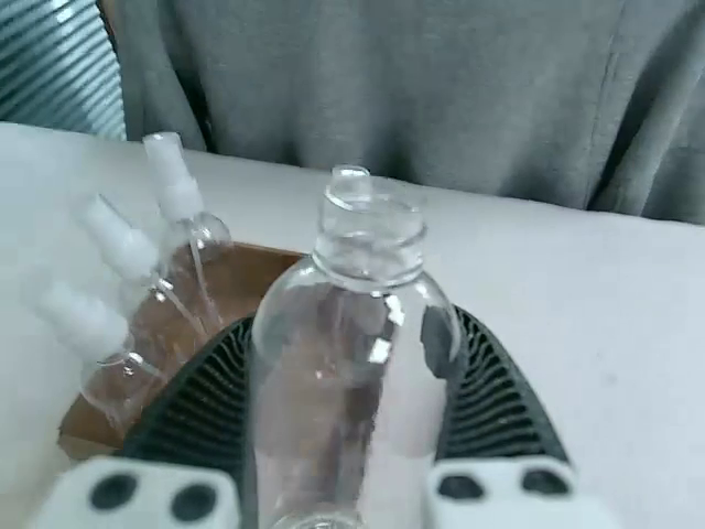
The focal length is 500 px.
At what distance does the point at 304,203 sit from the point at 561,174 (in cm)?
23.3

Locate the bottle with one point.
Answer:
[353,386]

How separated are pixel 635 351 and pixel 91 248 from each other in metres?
0.435

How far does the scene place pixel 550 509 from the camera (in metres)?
0.072

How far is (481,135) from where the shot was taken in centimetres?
43.2

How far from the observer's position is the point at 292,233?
43.4cm

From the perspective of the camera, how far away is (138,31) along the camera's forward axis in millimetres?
449

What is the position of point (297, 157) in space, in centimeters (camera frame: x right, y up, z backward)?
(-6.6, 10.7, -49.5)

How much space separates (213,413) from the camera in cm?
9.5

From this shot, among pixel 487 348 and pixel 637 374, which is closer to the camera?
pixel 487 348

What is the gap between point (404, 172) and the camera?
0.482 metres

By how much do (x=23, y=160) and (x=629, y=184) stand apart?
1.929 ft

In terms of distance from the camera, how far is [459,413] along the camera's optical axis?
0.096m

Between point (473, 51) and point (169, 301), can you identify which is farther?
point (473, 51)

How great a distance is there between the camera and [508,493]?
0.243 ft

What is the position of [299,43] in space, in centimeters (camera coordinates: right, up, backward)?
(-5.4, 18.4, -41.4)

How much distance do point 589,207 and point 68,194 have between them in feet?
1.619

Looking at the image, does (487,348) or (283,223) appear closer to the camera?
(487,348)
